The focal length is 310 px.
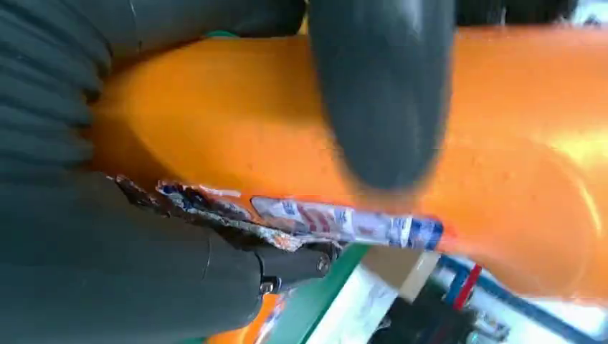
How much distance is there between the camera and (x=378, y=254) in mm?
784

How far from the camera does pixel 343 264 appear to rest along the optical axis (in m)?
0.732

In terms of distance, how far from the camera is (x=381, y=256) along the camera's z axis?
0.780 meters

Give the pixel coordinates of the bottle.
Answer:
(501,143)
